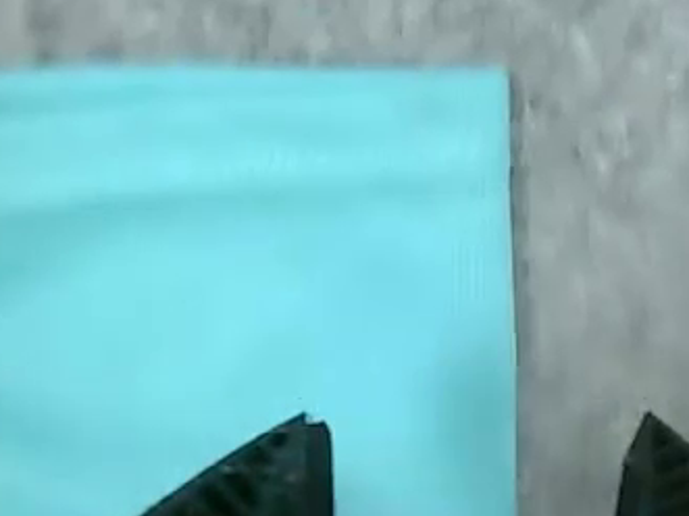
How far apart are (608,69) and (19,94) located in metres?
0.092

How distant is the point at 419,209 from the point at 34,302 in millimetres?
66

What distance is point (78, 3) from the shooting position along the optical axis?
5.85 inches

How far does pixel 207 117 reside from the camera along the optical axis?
5.99 inches

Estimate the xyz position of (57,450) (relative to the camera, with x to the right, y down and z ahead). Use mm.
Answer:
(-50, 34, 166)

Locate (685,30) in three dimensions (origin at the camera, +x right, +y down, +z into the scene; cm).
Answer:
(5.3, -3.5, 14.7)

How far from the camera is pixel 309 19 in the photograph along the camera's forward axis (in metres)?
0.148

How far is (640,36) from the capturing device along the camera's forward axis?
0.484 ft

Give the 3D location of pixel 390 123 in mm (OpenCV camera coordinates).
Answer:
(7, -21, 152)

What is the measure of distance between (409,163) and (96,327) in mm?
59

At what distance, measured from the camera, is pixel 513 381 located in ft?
0.530

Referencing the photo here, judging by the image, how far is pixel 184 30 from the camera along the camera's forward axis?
14.9 cm

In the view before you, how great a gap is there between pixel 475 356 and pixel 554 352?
14 millimetres

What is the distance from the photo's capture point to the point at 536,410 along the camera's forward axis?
6.42 inches

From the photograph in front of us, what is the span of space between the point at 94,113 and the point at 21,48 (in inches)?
0.55

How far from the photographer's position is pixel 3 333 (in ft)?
0.530

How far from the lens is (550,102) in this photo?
15.0cm

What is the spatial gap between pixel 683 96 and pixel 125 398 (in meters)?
0.105
